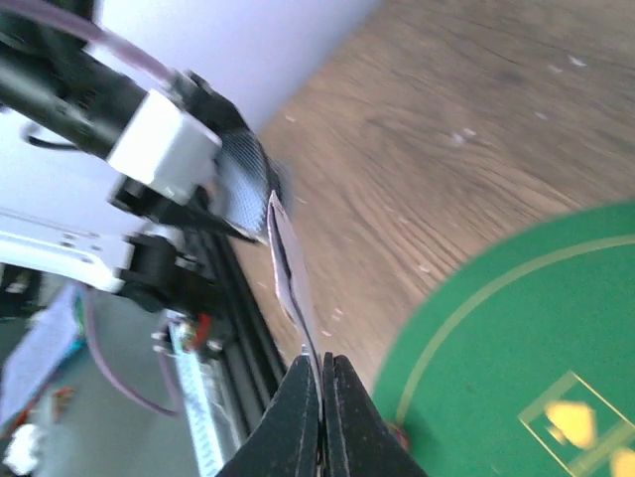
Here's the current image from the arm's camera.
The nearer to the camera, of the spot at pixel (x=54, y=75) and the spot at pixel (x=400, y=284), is the spot at pixel (x=54, y=75).
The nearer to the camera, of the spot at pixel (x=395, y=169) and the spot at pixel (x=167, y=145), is the spot at pixel (x=167, y=145).
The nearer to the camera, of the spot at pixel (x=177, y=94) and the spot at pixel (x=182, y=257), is the spot at pixel (x=177, y=94).
